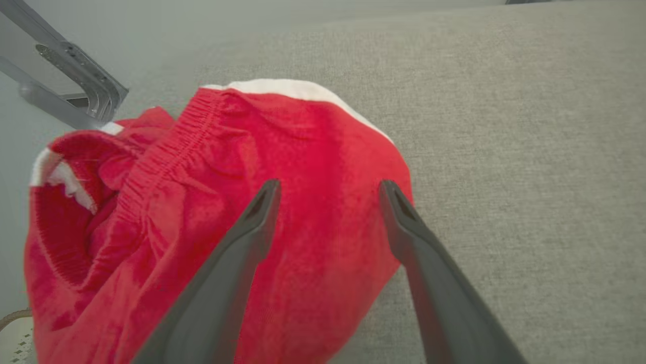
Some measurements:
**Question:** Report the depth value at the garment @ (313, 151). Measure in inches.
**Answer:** 4.9 inches

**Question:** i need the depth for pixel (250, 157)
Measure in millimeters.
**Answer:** 128 millimeters

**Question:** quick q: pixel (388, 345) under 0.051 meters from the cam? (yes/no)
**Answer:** no

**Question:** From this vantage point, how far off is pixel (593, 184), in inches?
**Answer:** 5.1 inches

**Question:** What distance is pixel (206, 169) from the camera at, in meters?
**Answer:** 0.119 meters

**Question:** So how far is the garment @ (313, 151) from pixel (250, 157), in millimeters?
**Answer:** 33 millimeters

